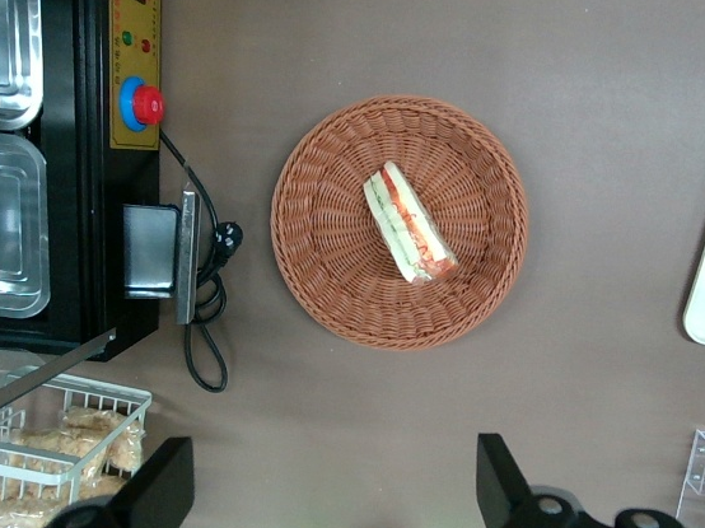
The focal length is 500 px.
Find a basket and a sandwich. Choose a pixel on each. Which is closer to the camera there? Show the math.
Basket: pixel (313, 266), depth ≈ 60.1 cm
Sandwich: pixel (409, 225), depth ≈ 51.6 cm
Compare the depths: 51.6 < 60.1
Closer to the camera: sandwich
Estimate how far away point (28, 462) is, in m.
0.552
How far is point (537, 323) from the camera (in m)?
0.633
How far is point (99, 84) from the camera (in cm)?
47.6
